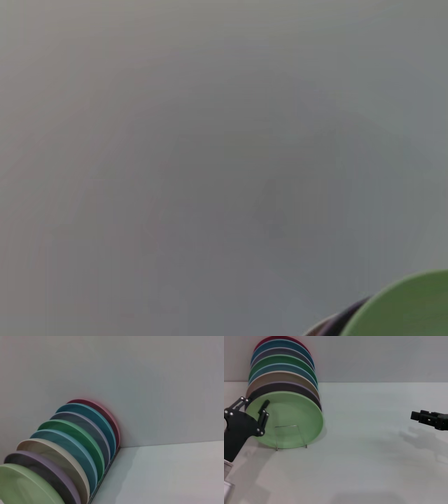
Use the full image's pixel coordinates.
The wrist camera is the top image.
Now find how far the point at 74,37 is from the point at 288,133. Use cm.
approx. 21.9 cm

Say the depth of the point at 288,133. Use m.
approx. 0.420 m

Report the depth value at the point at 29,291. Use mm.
approx. 369 mm

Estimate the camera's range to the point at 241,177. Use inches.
approx. 16.1 in

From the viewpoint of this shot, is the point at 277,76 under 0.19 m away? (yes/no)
no

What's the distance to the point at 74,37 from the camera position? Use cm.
approx. 38.8 cm

